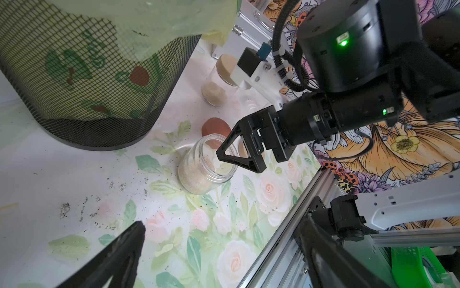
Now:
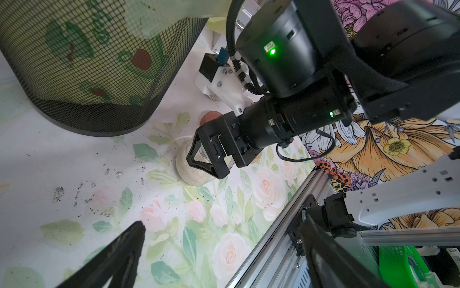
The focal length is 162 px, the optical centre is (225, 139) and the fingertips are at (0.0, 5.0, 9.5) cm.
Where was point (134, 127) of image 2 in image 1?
[136, 139]
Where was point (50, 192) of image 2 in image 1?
[57, 208]
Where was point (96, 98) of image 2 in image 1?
[98, 113]
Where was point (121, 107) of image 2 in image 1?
[122, 121]
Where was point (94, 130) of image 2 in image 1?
[97, 145]
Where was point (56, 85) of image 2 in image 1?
[59, 106]
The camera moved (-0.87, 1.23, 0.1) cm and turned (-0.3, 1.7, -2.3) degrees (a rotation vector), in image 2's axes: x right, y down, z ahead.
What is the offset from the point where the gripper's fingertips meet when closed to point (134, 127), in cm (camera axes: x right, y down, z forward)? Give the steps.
Match in image 1: (136, 139)
Lens distortion: small
Without the rotation = (136, 139) rotated by (0.3, -1.7, 2.3) degrees = (130, 134)
Parallax in y = 134 - 127 = 7 px, too small to triangulate
Depth by eye ~ 28.8 cm
Right of the camera = (x - centre x) * depth / focal length = (134 - 225) * 28.8 / 162 = -16.2 cm
Down from the camera = (y - centre y) * depth / focal length = (127 - 139) * 28.8 / 162 = -2.1 cm
From the fingertips = (right, down, depth) - fingertips = (-16.2, -2.1, 28.8) - (0.0, 5.0, 9.5) = (-16.2, -7.1, 19.3) cm
Between the fingers? no
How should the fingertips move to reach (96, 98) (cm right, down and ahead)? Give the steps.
Match in image 1: (98, 113)
Lens distortion: small
Without the rotation = (98, 113) rotated by (0.3, -1.7, 2.3) degrees = (91, 106)
Parallax in y = 106 - 98 = 8 px, too small to triangulate
Depth by eye ~ 21.9 cm
Right of the camera ~ -17.4 cm
Down from the camera ~ -5.3 cm
From the fingertips = (right, down, depth) - fingertips = (-17.4, -5.3, 21.9) - (0.0, 5.0, 9.5) = (-17.4, -10.3, 12.4) cm
Between the fingers? no
